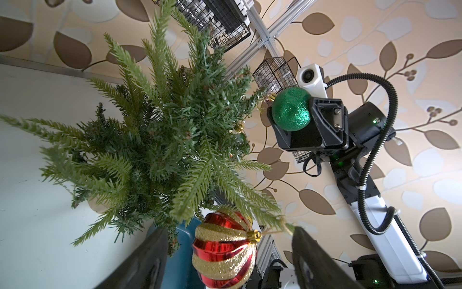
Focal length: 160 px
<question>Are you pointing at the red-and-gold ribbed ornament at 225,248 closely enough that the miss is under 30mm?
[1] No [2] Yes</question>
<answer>[1] No</answer>
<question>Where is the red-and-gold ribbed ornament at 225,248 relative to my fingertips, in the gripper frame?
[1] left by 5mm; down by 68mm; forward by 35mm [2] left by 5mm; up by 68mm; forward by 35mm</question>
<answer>[1] left by 5mm; down by 68mm; forward by 35mm</answer>
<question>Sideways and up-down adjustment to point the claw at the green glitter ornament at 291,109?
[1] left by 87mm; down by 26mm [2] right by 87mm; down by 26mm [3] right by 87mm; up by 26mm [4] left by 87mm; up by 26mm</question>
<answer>[3] right by 87mm; up by 26mm</answer>
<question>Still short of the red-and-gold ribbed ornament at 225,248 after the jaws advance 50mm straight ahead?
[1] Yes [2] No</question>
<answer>[2] No</answer>
